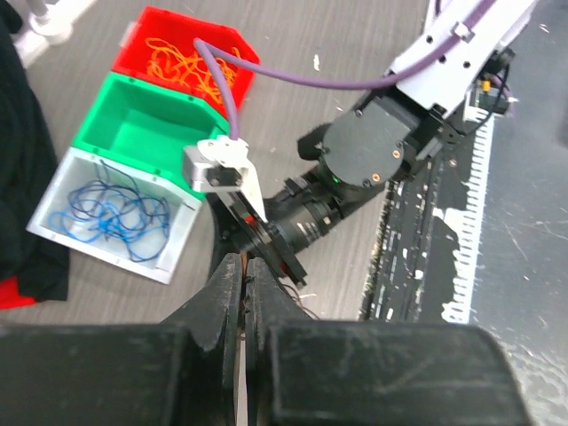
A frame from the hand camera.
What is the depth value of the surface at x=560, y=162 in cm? 60.6
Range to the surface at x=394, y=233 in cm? 55.9
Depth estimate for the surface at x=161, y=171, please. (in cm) 47.6
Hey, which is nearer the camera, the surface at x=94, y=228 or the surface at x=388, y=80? surface at x=388, y=80
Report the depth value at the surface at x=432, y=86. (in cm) 31.4
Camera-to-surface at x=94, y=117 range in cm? 49.2
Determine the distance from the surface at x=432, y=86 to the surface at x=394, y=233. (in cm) 28.0
